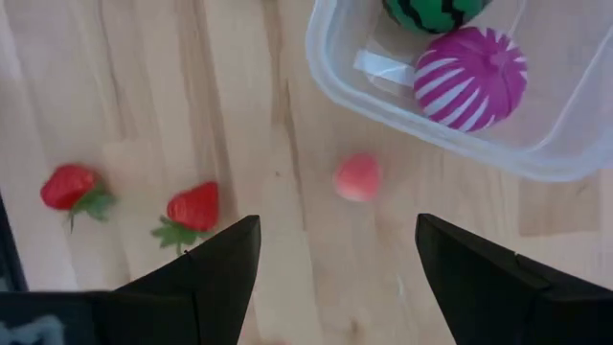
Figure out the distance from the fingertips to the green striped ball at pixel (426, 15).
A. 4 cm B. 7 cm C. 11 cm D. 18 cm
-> C
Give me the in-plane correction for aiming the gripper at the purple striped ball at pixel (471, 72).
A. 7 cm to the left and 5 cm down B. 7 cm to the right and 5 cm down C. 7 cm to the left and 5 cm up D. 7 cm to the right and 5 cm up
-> D
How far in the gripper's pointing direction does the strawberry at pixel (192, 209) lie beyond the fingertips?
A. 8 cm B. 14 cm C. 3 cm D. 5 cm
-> A
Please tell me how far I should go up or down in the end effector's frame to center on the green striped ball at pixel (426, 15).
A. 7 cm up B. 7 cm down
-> A
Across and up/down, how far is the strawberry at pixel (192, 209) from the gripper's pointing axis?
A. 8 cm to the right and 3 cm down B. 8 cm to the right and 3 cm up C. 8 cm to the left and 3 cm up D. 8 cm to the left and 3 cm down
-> D
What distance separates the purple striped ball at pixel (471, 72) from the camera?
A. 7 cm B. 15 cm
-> B
